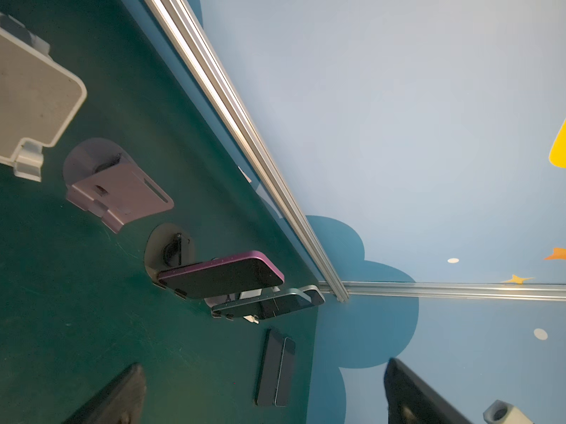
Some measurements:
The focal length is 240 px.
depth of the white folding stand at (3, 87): 15 cm
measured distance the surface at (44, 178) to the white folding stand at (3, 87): 9 cm
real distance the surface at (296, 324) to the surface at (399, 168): 47 cm
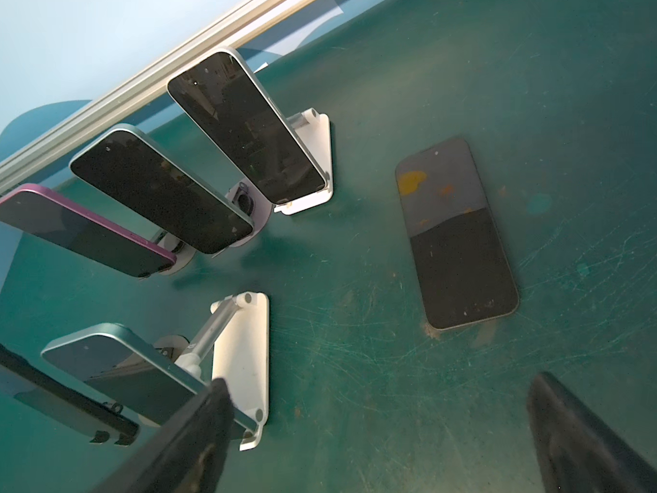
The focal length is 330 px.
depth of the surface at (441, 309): 25 cm
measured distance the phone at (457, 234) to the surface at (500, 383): 10 cm
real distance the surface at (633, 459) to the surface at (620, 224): 20 cm
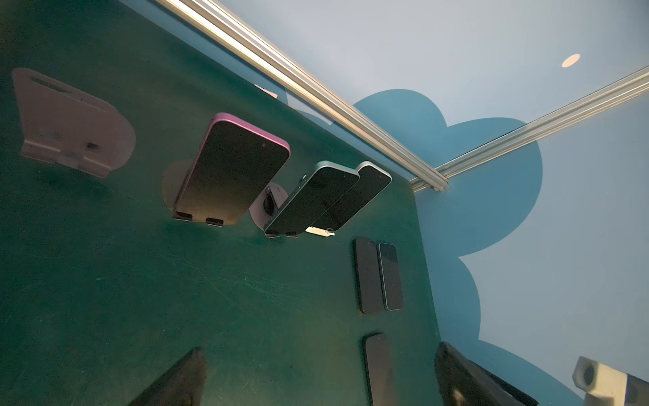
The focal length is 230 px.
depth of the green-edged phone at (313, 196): 28 cm
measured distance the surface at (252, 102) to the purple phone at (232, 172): 26 cm
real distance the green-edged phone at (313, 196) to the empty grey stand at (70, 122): 22 cm
